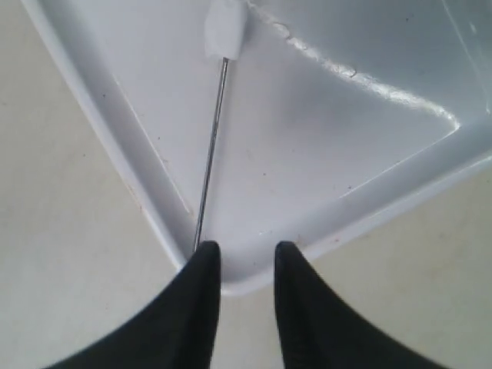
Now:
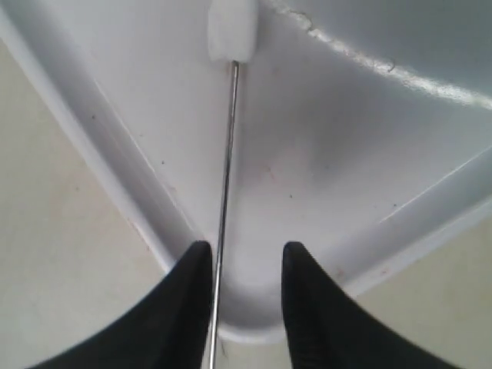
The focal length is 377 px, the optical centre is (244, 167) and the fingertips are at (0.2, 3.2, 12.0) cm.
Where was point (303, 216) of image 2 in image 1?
[273, 192]
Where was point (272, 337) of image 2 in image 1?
[246, 289]
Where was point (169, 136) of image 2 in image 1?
[166, 117]
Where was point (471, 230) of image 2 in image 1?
[412, 212]
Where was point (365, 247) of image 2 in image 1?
[323, 220]
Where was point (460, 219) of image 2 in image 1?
[403, 201]
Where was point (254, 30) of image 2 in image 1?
[242, 34]
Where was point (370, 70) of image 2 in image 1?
[336, 75]
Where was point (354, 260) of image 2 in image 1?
[313, 230]
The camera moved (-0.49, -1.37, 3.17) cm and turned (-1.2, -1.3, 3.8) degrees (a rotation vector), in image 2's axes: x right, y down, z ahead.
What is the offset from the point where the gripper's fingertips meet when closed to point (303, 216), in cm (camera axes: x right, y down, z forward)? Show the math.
In image 1: (273, 192)
Lens distortion: small
Without the rotation = (273, 192) rotated by (1.2, 1.3, -3.8) degrees = (283, 182)
Parallax in y = 182 - 216 = -34 px
Pixels from centre = 182 - 167 = 15 px
Depth = (focal length * move down - pixels from centre * move ahead) / parallax = (377 * (-1.37) - 15 * 3.17) / (-34) = (-516.49 - 47.55) / (-34) = -564.04 / (-34) = 16.6 cm
Right of the camera = (x - centre x) * depth / focal length = (303 - 244) * 16.6 / 377 = 2.6 cm
Down from the camera = (y - centre y) * depth / focal length = (216 - 167) * 16.6 / 377 = 2.2 cm
From the fingertips = (right, down, depth) - fingertips = (2.6, 2.2, 16.6) - (0.2, 3.2, 12.0) = (2.4, -1.0, 4.6) cm
Between the fingers? no
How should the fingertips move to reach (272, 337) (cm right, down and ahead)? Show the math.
In image 1: (246, 289)
Lens distortion: small
Without the rotation = (246, 289) rotated by (1.2, 1.3, -3.8) degrees = (262, 280)
Parallax in y = 280 - 337 = -57 px
Pixels from centre = 280 - 167 = 113 px
Depth = (focal length * move down - pixels from centre * move ahead) / parallax = (377 * (-1.37) - 113 * 3.17) / (-57) = (-516.49 - 358.21) / (-57) = -874.7 / (-57) = 15.3 cm
Right of the camera = (x - centre x) * depth / focal length = (272 - 244) * 15.3 / 377 = 1.1 cm
Down from the camera = (y - centre y) * depth / focal length = (337 - 167) * 15.3 / 377 = 6.9 cm
From the fingertips = (right, down, depth) - fingertips = (1.1, 6.9, 15.3) - (0.2, 3.2, 12.0) = (0.9, 3.7, 3.3) cm
Between the fingers? no
